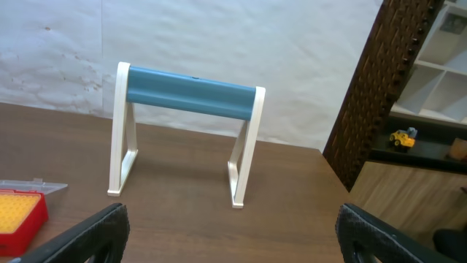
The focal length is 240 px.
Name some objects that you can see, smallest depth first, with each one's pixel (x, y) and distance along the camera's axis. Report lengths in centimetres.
red and yellow box: [22, 214], 39.0 cm
blue and white rack: [133, 85], 47.4 cm
clear plastic lid: [37, 185], 50.4 cm
brown woven divider: [399, 30], 86.1 cm
yellow toy truck: [403, 139], 118.9 cm
white cube shelf: [435, 89], 160.6 cm

